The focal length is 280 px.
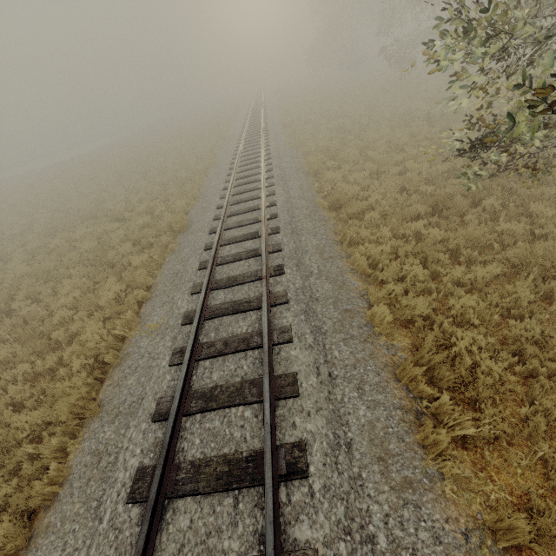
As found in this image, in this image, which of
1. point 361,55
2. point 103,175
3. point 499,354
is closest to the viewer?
point 499,354

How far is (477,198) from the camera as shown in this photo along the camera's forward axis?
7926mm

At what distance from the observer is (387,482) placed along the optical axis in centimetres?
341

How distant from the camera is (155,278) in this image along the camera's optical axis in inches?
360

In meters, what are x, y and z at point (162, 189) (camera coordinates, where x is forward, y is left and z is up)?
(16.14, 6.68, 5.12)

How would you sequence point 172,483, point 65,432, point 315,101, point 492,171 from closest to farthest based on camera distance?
1. point 172,483
2. point 65,432
3. point 492,171
4. point 315,101

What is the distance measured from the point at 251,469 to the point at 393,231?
275 inches

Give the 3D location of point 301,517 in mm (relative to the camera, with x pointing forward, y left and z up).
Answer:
(3236, -268, -2786)

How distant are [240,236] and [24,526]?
752 centimetres

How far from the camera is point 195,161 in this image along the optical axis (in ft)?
70.2

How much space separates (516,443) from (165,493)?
189 inches

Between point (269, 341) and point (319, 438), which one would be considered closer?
point (319, 438)

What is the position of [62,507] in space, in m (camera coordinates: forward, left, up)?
(4.08, 3.17, -3.37)

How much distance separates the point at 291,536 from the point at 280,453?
0.84 m

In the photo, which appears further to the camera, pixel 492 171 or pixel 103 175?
pixel 103 175

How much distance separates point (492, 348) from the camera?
15.8ft

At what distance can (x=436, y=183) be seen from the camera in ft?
31.4

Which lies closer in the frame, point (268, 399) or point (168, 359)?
point (268, 399)

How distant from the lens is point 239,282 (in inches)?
277

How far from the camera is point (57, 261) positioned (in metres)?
12.6

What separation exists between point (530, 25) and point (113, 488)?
9.44 m

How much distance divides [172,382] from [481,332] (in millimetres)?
5636

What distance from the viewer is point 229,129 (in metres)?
28.4
